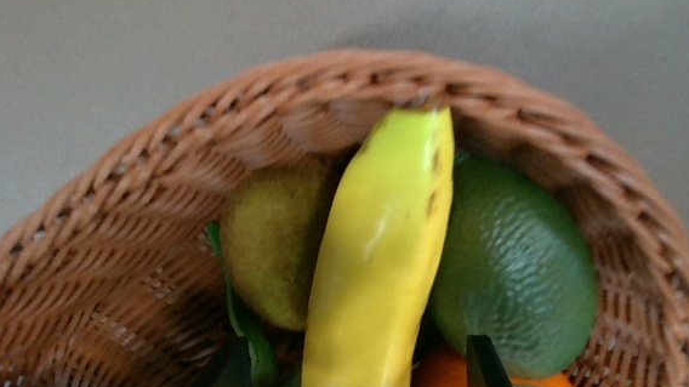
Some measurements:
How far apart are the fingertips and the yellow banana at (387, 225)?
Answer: About 6.0 centimeters straight-line.
